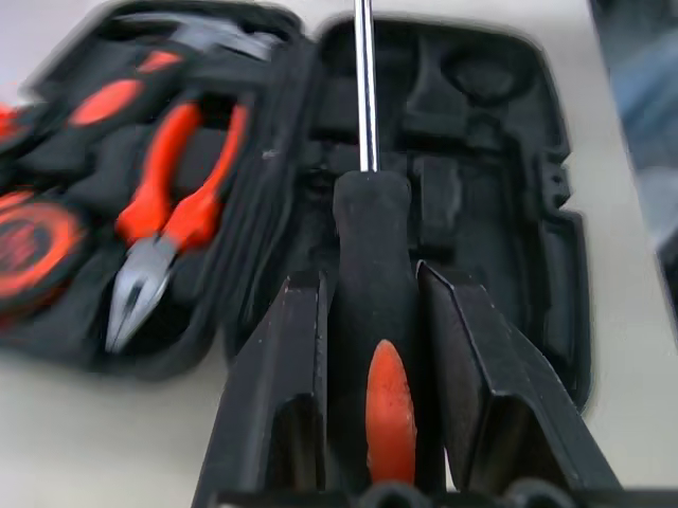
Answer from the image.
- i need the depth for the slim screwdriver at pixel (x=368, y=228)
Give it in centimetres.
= 9.1
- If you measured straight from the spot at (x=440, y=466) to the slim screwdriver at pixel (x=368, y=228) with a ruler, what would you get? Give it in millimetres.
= 48
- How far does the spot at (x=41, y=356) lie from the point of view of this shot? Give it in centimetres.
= 15.7
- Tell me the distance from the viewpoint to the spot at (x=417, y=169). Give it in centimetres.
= 21.1
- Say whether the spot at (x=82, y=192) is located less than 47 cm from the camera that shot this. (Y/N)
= Y.
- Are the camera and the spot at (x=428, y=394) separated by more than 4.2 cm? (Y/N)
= Y.
